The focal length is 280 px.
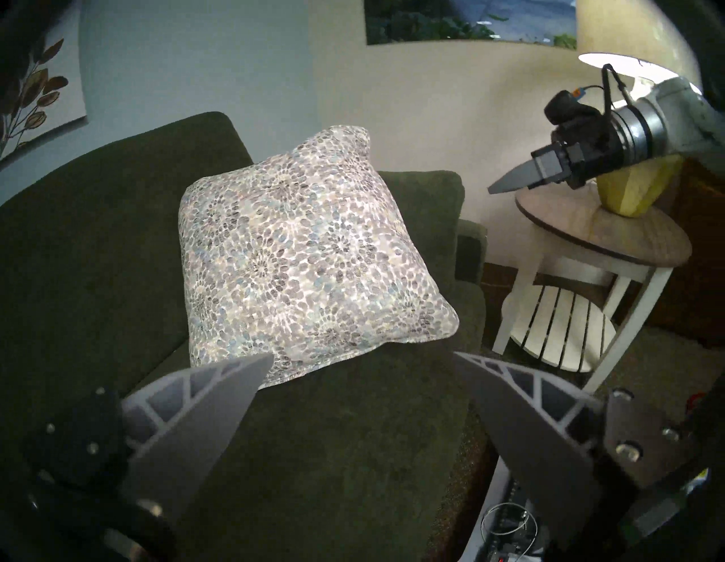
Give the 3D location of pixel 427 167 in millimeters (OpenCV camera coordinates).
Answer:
(361, -627, 1468)

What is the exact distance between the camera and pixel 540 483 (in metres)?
0.061

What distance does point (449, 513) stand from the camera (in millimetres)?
681

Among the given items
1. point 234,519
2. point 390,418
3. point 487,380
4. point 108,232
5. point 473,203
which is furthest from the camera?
point 473,203

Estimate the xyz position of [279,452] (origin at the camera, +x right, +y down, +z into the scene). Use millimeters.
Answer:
(-116, 241, 366)

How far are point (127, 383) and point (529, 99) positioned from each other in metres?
1.686

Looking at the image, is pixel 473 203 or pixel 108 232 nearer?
pixel 108 232

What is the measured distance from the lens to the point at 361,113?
4.721ft

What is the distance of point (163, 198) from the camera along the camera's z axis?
530 millimetres

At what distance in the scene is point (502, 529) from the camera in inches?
21.08

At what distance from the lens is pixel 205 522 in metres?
0.285

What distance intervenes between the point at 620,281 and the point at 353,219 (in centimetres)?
118.3

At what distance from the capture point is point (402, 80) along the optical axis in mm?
1258

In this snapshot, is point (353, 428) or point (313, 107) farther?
point (313, 107)

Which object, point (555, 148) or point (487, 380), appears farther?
point (555, 148)

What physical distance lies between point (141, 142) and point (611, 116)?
2.705ft

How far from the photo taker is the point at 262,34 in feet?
3.369

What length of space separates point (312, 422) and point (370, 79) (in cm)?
156.1

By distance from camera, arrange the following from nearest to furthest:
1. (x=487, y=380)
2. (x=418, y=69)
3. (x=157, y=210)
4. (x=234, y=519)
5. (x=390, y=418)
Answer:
1. (x=487, y=380)
2. (x=234, y=519)
3. (x=390, y=418)
4. (x=157, y=210)
5. (x=418, y=69)

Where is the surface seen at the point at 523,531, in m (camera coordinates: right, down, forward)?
(0.374, 0.578, 0.501)

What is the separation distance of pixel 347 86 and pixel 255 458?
1.655 meters

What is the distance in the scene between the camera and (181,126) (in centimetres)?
59.0

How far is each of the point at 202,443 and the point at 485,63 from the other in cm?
154.5
